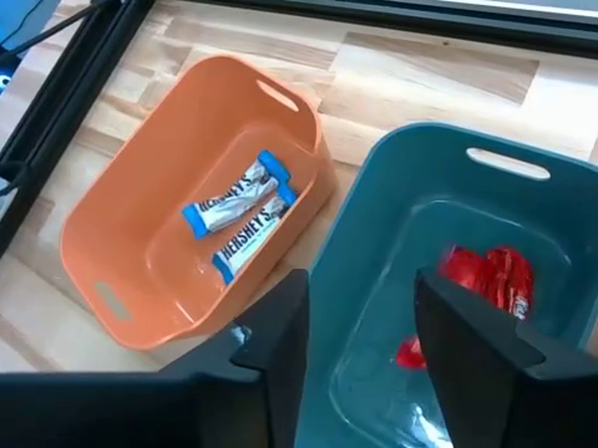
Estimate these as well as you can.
[request] Please report the distance between the fingertips and the teal bin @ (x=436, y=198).
1. 0.200 m
2. 0.416 m
[reply] 1. 0.200 m
